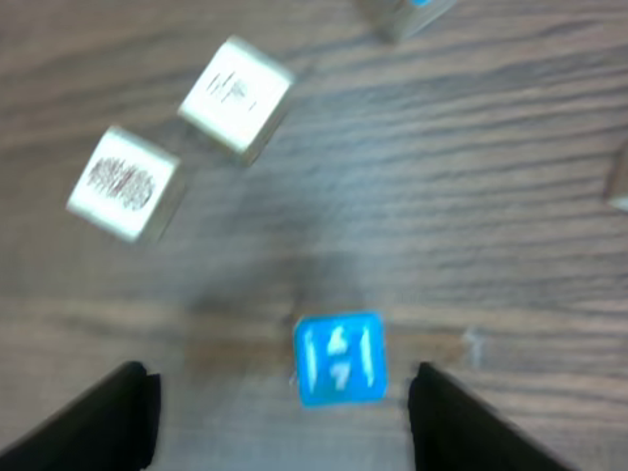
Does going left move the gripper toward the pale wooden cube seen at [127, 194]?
yes
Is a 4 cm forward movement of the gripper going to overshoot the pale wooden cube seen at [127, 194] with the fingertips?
no
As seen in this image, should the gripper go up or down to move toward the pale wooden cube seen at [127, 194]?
up
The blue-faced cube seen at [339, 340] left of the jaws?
no
